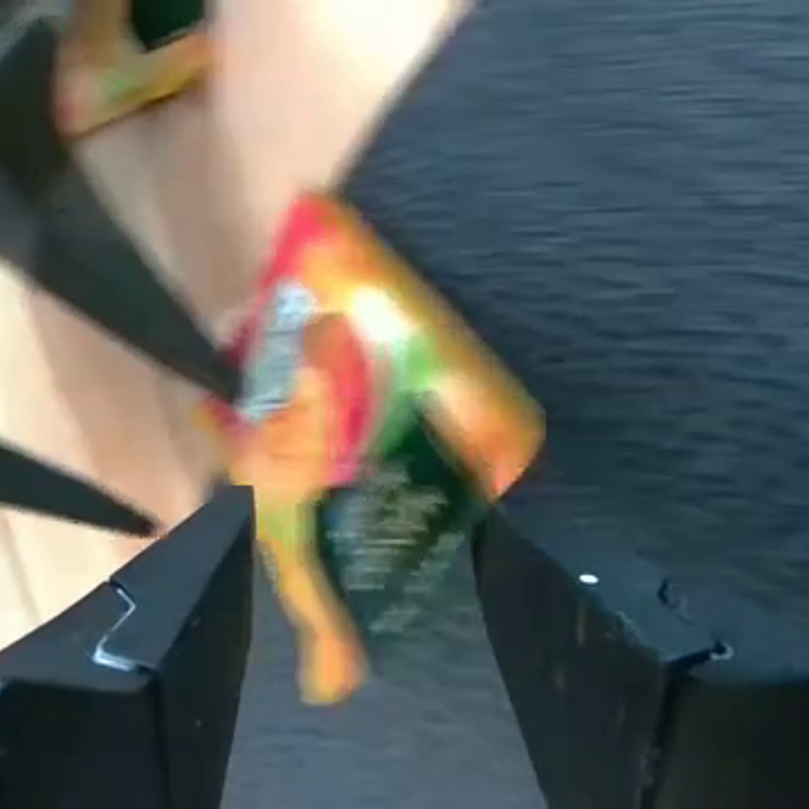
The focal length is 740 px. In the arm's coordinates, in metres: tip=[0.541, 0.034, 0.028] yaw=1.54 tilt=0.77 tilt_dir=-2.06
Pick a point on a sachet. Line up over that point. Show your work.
Sachet: pixel (367, 450)
Going straight down, the gripper lands at: (419, 516)
Offset right in the image ≈ -0.011 m
Offset up in the image ≈ 0.010 m
Image right, in the arm's axes = (cos(yaw), sin(yaw)) = (cos(1.54), sin(1.54)) = (0.031, 1.000)
Image up, in the arm's axes = (-sin(yaw), cos(yaw)) = (-1.000, 0.031)
Move = offset right × image right + offset up × image up = -0.011 × (0.031, 1.000) + 0.010 × (-1.000, 0.031) = (-0.010, -0.011) m
New position = tip + move = (0.541, 0.034) + (-0.010, -0.011) = (0.531, 0.023) m
Length of the move = √((-0.010)² + (-0.011)²) = 0.015 m
Lined up before the move (within 0.02 m)? 0.015 < 0.02, so yes
